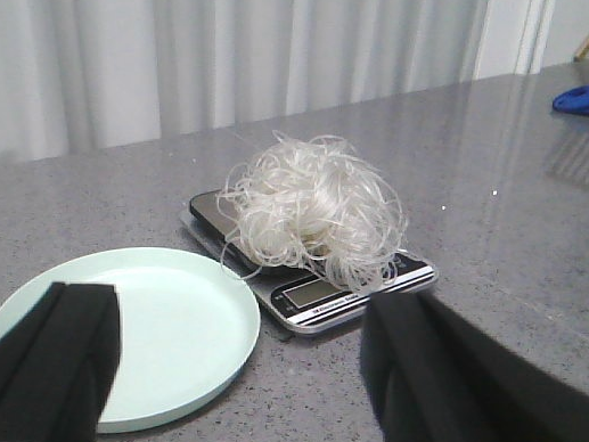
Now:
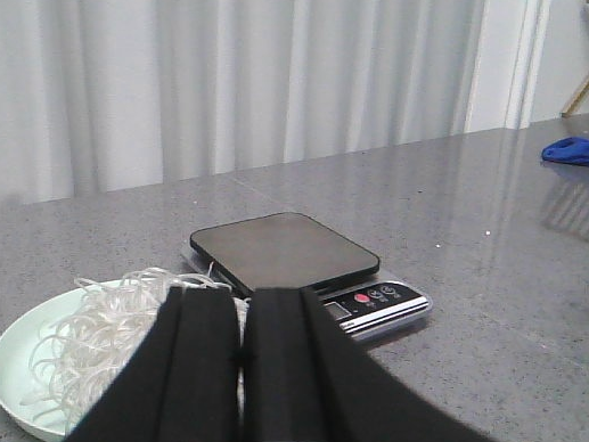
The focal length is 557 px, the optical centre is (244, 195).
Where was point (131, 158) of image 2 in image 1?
[127, 113]
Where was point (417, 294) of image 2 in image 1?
[423, 263]
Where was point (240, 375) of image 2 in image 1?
on the gripper
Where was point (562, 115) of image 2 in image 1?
[575, 59]
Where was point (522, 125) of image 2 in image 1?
[533, 71]
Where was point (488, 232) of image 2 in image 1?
[495, 192]
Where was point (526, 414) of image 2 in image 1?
hidden
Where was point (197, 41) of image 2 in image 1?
out of view
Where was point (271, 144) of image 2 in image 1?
[273, 95]
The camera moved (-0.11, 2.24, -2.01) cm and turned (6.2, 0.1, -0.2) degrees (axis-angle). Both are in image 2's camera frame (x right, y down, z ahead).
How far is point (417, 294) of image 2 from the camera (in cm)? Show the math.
Same point in image 1: (423, 263)
Lens distortion: small
Without the rotation = (423, 263) rotated by (-6.2, -0.1, 0.2) degrees = (425, 326)
Shift in y = 326 - 294 = 32 px
Pixels from centre = 326 - 195 = 131 px
Depth = (focal length * move down - pixels from centre * move ahead) / shift = (557 * 2.24 - 131 * (-2.01)) / 32 = (1247.68 - (-263.31)) / 32 = 1510.99 / 32 = 47.2 cm
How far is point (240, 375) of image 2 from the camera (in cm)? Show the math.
Same point in image 1: it moves with the camera, so can't triangulate
Depth by eye: about 9.3 cm
